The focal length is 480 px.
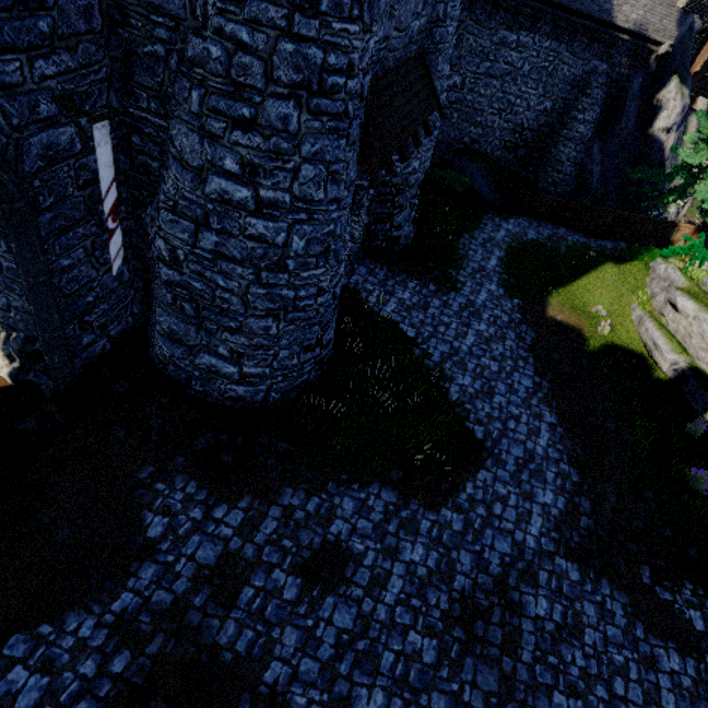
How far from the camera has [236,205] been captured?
861 cm

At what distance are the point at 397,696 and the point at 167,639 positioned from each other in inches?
156

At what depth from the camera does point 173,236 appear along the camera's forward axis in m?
9.59

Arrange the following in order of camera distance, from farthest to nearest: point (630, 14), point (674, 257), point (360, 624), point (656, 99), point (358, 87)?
point (656, 99) > point (630, 14) > point (674, 257) > point (360, 624) > point (358, 87)

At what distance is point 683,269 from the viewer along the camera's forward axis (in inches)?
711

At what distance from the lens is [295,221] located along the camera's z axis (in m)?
8.92

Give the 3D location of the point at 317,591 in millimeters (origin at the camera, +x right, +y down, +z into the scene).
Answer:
(-632, 4457, 9078)

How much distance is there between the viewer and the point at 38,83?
7461mm

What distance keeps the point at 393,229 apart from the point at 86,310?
10.4 meters

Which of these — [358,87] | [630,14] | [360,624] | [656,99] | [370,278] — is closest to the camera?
[358,87]

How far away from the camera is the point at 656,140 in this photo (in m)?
23.4

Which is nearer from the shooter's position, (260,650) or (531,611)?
(260,650)

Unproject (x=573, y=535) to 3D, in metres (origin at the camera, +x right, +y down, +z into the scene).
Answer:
(5.28, 4.35, 11.04)

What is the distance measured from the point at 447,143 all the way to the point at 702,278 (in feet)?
43.2

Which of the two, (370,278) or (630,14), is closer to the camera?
(370,278)

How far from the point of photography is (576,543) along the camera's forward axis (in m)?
10.9

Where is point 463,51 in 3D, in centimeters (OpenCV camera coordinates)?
(485, -1310, 2062)

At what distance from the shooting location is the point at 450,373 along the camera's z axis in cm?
1398

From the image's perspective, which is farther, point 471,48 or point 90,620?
point 471,48

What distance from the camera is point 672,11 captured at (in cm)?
1995

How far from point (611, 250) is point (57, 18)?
67.5 ft

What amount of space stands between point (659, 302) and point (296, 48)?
16214 mm

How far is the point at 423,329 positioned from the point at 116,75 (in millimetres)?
9879
